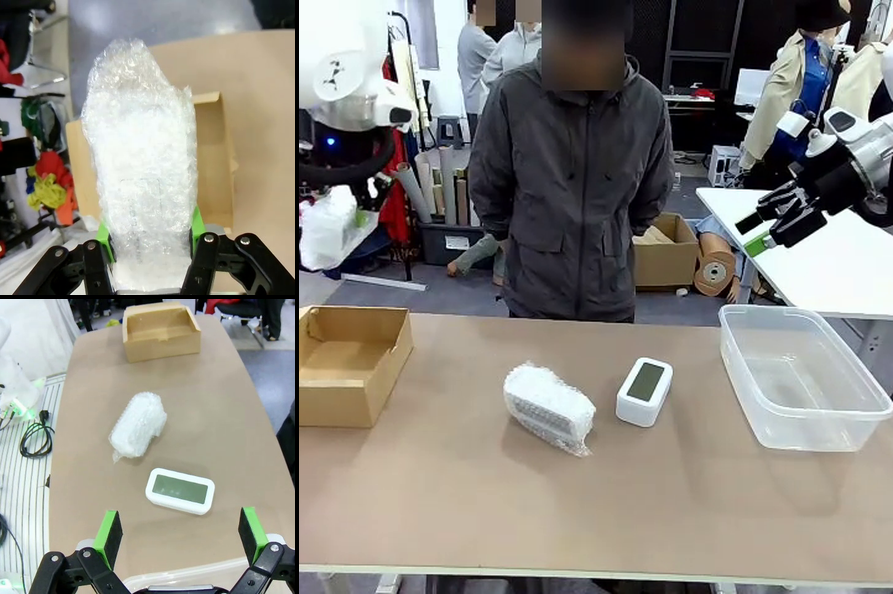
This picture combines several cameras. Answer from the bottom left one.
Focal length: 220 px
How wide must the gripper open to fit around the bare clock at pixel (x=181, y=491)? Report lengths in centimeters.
7.3
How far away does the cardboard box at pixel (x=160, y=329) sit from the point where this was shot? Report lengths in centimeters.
76.9
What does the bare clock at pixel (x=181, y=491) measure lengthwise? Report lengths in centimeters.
13.5
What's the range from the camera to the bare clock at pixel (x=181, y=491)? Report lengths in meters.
0.444
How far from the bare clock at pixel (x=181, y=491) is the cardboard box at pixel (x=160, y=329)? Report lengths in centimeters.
64.0
